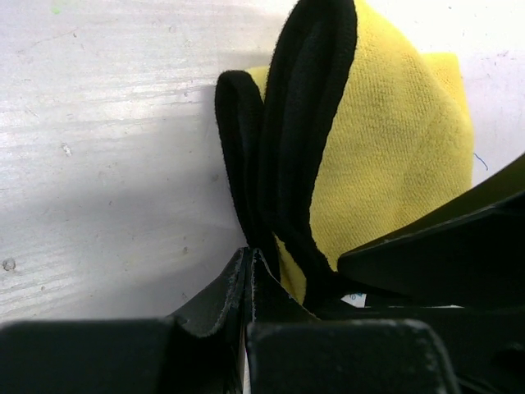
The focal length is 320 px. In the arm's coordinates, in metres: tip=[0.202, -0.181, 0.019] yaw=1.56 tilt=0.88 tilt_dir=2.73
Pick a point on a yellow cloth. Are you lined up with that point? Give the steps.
Yellow cloth: at (396, 162)
Going straight down, the gripper lands at: (241, 248)
Offset right in the image ≈ 0.074 m
Offset up in the image ≈ 0.044 m
Image right, in the arm's axes = (cos(yaw), sin(yaw)) = (cos(1.56), sin(1.56)) = (0.011, 1.000)
Image up, in the arm's axes = (-sin(yaw), cos(yaw)) = (-1.000, 0.011)
Move = offset right × image right + offset up × image up = 0.074 × (0.011, 1.000) + 0.044 × (-1.000, 0.011) = (-0.043, 0.074) m
Goal = tip + move = (0.202, -0.181) + (-0.043, 0.074) = (0.159, -0.107) m
Length of the move = √((-0.043)² + 0.074²) = 0.086 m
Lined up (within 0.02 m)? 0.086 ≥ 0.02, so no
